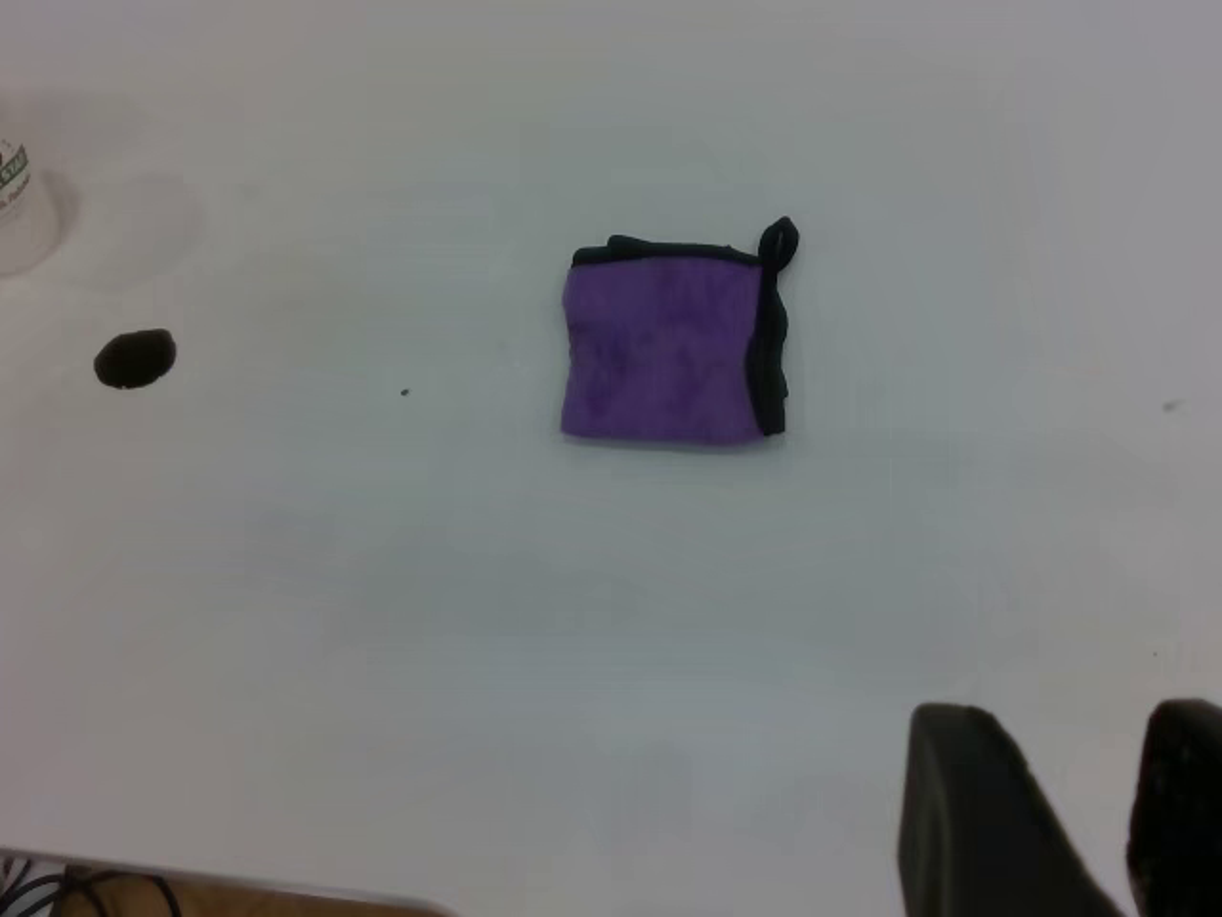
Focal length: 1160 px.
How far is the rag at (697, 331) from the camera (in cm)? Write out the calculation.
Physical size ≈ 11.2 cm
Endpoints: (568, 331), (787, 331)
Apparent size = 787 − 568 = 219 px
Depth = focal length × physical size ÷ apparent size = 1160 × 11.2 ÷ 219 = 59.3 cm
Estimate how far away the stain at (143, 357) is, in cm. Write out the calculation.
Physical size ≈ 4.4 cm
Endpoints: (93, 367), (176, 352)
Apparent size = √((176 − 93)² + (367 − 352)²) = 84 px
Depth = focal length × physical size ÷ apparent size = 1160 × 4.4 ÷ 84 = 60.8 cm
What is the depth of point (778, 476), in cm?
54.9
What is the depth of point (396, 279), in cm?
63.6
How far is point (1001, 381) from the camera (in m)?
0.566
